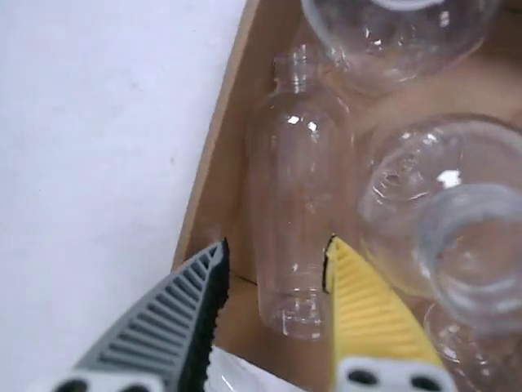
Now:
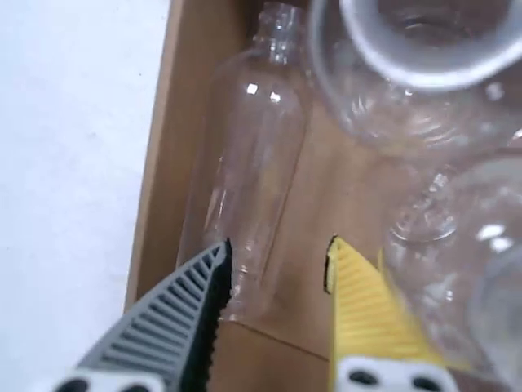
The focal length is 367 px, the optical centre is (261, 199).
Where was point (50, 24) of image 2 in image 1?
out of view
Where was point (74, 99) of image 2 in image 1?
[117, 48]
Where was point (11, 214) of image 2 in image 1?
[38, 158]
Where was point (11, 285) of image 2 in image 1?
[28, 229]
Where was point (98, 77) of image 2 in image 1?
[144, 28]
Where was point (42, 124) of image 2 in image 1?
[82, 70]
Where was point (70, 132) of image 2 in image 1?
[109, 81]
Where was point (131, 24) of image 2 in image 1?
out of view
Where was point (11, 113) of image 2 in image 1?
[50, 57]
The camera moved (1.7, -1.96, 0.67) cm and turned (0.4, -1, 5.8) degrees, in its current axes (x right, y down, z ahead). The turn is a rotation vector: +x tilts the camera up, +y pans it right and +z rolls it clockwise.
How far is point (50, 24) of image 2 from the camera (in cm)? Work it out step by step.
Same point in image 1: out of view, so can't triangulate
Depth by eye ≈ 19.1 cm
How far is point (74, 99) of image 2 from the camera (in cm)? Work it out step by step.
Same point in image 1: (117, 48)
Lens distortion: small
Without the rotation = (117, 48) rotated by (-0.4, 1, -5.8) degrees = (111, 67)
Parallax in x = 111 − 74 = 37 px
Pixels from centre = 111 − 261 = -150 px
Depth = (focal length × move right − pixels from centre × move ahead) / parallax = (367 × 1.7 − (-150) × 0.67) / 37 = (623.9 − (-100.5)) / 37 = 724.4 / 37 = 19.6 cm
